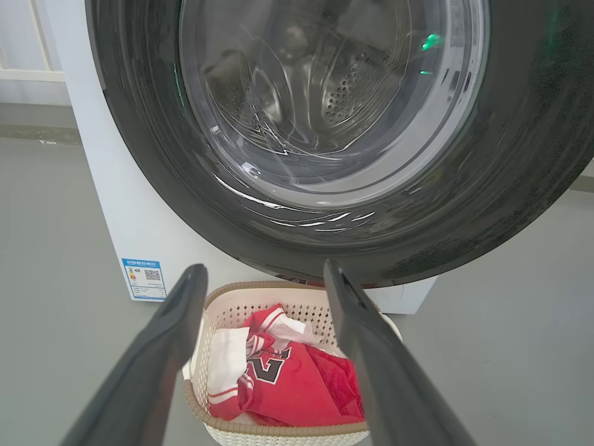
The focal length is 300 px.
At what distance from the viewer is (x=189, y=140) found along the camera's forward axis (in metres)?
0.36

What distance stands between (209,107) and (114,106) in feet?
0.35

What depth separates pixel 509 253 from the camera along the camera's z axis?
850mm

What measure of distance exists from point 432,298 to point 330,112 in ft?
1.61

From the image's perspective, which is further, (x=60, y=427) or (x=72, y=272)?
(x=72, y=272)

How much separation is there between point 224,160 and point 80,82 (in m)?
0.20

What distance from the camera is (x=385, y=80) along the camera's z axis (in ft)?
1.19

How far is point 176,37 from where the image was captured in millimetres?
308

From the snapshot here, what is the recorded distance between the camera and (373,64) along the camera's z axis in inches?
13.85

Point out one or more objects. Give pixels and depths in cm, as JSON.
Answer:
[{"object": "basket", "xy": [225, 307], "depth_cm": 47.4}]

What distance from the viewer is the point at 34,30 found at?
0.78 metres

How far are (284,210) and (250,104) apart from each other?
145 millimetres

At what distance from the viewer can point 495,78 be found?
32.0 cm

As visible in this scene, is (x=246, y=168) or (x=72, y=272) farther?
(x=72, y=272)

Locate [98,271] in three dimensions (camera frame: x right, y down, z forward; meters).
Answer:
(-0.423, 0.104, 0.604)

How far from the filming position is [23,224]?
25.85 inches

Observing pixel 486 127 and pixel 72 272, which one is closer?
pixel 486 127

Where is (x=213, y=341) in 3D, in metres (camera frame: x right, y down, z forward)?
(-0.125, 0.177, 0.445)
